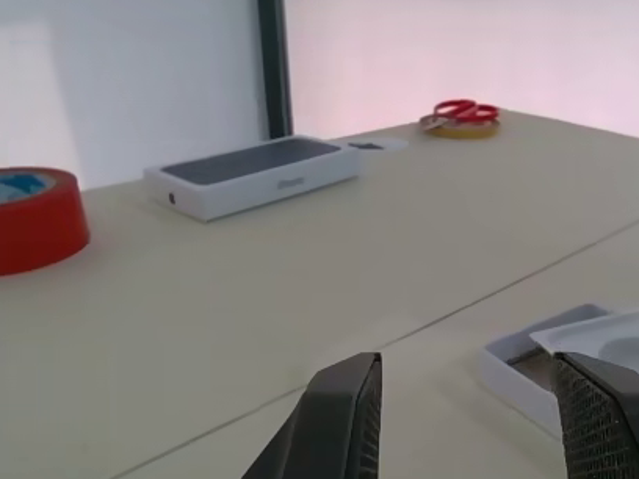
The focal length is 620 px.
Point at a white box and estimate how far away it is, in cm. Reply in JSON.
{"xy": [213, 187], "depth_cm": 51.9}
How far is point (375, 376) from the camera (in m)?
0.095
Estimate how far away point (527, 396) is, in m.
0.302
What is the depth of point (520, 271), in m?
0.444
